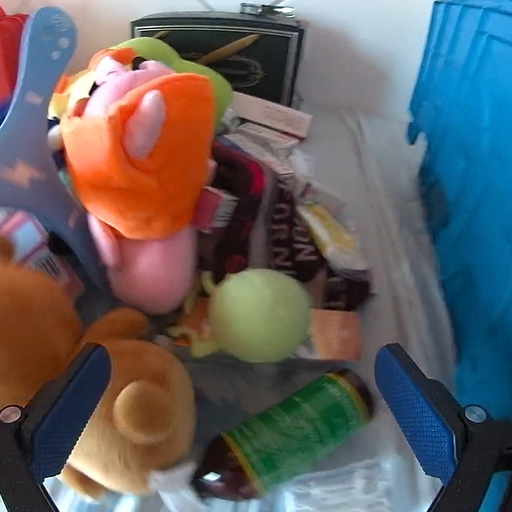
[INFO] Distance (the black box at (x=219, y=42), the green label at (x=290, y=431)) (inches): 19.8
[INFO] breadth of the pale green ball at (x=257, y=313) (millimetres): 67
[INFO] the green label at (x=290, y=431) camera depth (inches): 6.7
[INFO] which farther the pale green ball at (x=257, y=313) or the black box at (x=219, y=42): black box
